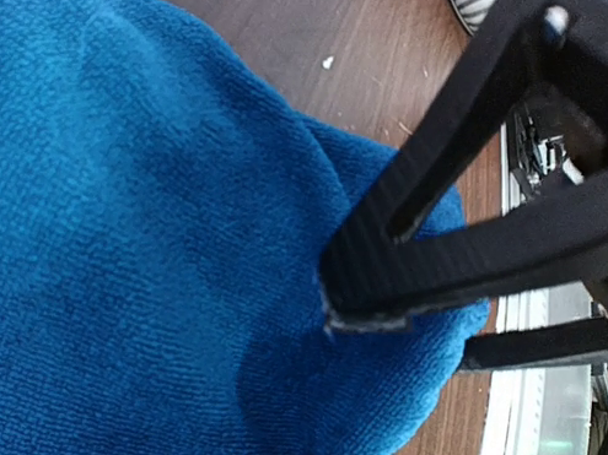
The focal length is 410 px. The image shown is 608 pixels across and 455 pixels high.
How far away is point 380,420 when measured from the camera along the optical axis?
0.08 meters

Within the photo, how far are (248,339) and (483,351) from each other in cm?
5.9

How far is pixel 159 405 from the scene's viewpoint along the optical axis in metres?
0.07

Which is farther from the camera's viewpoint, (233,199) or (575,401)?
(575,401)

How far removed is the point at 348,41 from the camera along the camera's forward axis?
0.545 ft

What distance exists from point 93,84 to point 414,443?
164 mm

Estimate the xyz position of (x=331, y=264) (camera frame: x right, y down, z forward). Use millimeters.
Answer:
(5, 7, 79)

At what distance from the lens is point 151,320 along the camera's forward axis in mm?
77

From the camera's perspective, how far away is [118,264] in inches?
2.89

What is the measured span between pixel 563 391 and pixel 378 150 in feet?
1.36

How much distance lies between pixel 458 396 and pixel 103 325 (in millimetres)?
173

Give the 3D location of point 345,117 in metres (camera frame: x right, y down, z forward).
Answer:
(0.015, -0.042, 0.153)

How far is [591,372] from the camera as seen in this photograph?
22.44 inches

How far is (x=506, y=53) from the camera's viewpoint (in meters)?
0.07

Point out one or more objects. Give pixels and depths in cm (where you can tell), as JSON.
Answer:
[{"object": "metal rail", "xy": [534, 374]}, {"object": "blue towel", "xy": [111, 264], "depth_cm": 7.2}]

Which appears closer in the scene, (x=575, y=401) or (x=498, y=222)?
(x=498, y=222)

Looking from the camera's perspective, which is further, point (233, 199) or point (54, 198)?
point (233, 199)

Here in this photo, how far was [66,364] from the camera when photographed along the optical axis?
0.206 ft
